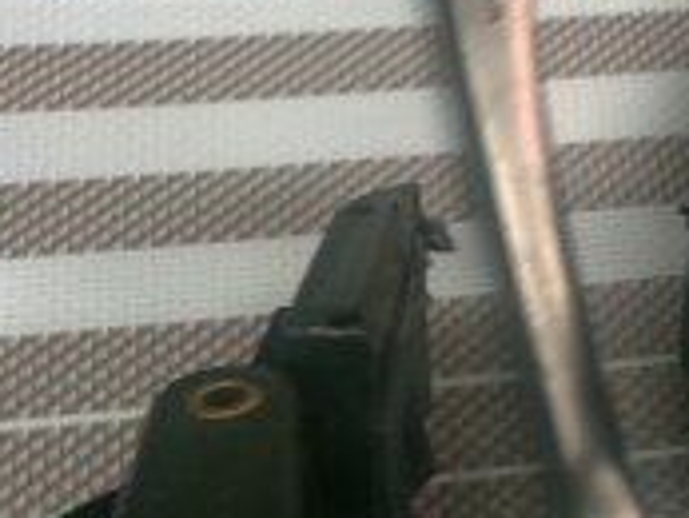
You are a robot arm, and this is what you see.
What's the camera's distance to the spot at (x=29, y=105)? ~13.7cm
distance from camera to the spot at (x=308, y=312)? ~7.9cm
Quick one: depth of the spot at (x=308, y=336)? ~7.6cm
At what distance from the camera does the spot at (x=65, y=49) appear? ~14.0cm
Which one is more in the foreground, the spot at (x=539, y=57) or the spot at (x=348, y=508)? the spot at (x=348, y=508)
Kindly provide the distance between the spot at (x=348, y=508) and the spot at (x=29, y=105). ~8.9cm
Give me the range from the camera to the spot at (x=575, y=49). ~13.4cm
